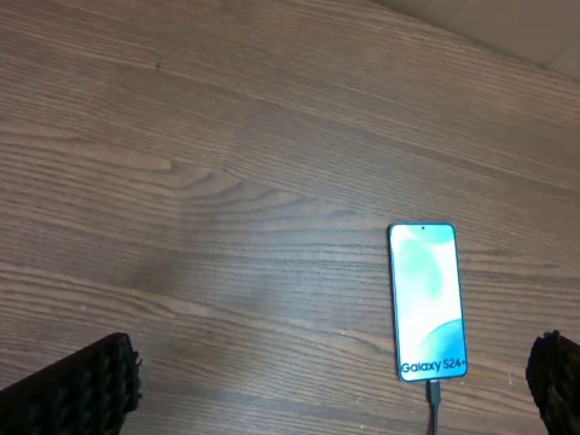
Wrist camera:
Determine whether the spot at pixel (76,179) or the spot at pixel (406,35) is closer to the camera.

spot at pixel (76,179)

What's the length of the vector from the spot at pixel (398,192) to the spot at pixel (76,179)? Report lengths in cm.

31.2

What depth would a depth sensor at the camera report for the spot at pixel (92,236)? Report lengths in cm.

36.3

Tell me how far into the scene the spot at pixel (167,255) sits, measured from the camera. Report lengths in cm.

36.9

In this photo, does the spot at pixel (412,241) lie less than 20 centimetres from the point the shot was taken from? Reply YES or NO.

NO

